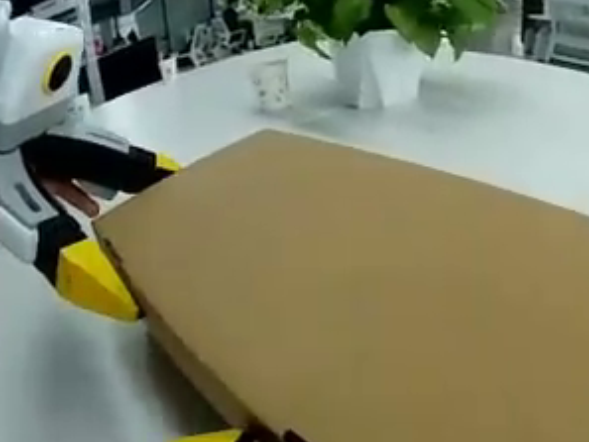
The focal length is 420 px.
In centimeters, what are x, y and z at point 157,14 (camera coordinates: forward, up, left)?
(593.5, 320.3, 243.7)

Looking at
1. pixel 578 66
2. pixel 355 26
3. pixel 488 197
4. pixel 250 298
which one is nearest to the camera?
pixel 250 298

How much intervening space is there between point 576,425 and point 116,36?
279.77 inches

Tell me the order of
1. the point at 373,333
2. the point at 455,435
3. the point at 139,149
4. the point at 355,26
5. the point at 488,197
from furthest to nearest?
the point at 355,26 → the point at 139,149 → the point at 488,197 → the point at 373,333 → the point at 455,435

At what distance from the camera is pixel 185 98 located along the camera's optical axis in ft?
3.392

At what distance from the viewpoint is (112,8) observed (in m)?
5.649

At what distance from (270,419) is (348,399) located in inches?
0.86

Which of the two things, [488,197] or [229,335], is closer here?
[229,335]

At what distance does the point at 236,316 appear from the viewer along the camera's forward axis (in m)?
0.142

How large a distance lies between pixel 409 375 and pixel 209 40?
5685mm

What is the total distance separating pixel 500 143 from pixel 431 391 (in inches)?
17.30

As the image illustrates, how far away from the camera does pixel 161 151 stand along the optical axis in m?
0.666

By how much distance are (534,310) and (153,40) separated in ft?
9.215

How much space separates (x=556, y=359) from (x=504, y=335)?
0.056 ft

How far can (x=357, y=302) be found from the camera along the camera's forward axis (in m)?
0.133

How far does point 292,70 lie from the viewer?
109.0cm

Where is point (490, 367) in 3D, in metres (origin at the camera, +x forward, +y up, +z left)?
(0.096, -0.039, -0.050)

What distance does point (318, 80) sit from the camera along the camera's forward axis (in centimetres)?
90.5

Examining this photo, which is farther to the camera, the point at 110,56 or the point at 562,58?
the point at 562,58

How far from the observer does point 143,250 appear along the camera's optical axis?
198mm

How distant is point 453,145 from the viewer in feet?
1.532

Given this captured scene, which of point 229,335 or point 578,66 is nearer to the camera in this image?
point 229,335

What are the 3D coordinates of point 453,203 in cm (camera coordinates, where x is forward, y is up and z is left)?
(17.4, 0.8, -6.9)
